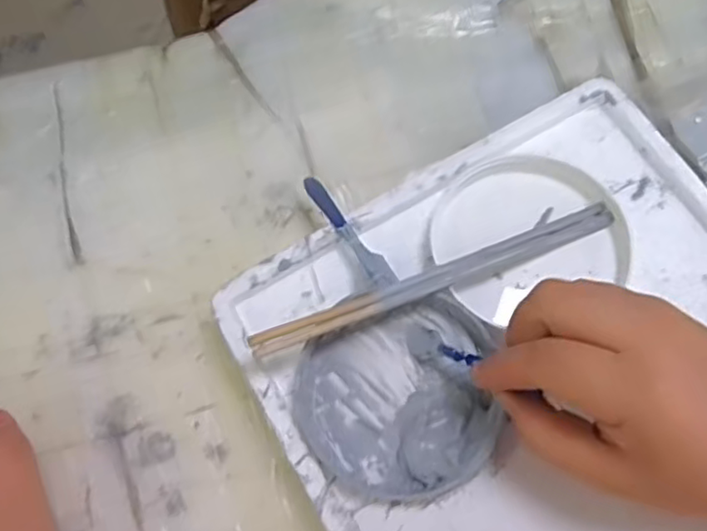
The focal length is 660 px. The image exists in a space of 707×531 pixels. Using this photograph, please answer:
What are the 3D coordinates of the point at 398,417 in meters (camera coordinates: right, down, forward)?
(0.022, 0.074, 0.322)

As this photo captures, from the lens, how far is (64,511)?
33.8 cm

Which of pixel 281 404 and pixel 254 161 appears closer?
pixel 281 404

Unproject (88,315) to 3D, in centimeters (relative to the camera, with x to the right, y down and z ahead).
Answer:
(-15.0, 2.8, 37.5)

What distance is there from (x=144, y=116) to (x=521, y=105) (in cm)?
23.6

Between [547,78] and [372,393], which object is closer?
[372,393]

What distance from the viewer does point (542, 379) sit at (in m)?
0.253

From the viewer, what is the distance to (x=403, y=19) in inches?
16.84

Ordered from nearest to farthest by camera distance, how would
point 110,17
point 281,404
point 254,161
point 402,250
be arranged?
point 281,404
point 402,250
point 254,161
point 110,17

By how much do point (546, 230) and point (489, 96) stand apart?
0.354 ft

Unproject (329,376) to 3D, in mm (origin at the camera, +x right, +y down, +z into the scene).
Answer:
(-12, 55, 331)

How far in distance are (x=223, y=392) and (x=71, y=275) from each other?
113mm

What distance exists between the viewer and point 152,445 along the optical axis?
351 mm

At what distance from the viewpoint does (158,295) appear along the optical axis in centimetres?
37.9

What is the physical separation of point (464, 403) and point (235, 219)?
0.169 metres

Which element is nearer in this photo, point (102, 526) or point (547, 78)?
point (102, 526)

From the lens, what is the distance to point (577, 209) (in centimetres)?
35.4

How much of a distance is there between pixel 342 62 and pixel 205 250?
0.480 feet

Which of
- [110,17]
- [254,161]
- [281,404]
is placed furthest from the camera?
[110,17]

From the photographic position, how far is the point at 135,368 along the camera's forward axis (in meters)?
0.364

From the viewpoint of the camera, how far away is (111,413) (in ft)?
1.166

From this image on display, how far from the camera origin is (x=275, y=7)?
1.442ft

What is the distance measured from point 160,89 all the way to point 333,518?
0.285m
